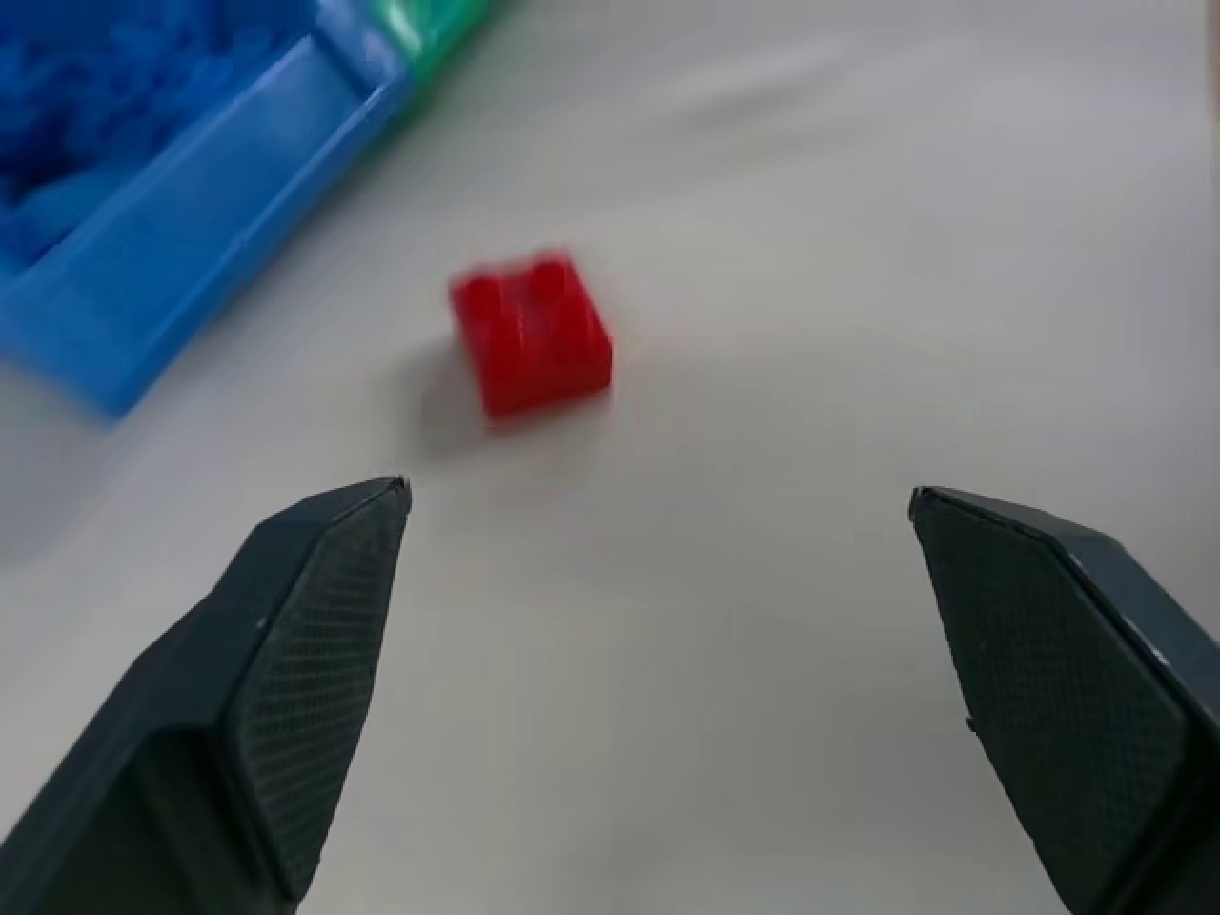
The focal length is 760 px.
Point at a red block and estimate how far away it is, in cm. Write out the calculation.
Position in the image: (532, 334)
Edges: (468, 352), (599, 314)
Size in pixels = sqrt((599 - 468)^2 + (352 - 314)^2) = 136 px
Physical size: about 3.3 cm
Depth = focal length * physical size / size in pixels = 760 * 3.3 / 136 = 18.4 cm
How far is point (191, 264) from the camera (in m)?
0.18
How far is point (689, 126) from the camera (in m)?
0.23
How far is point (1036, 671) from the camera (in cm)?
7.4
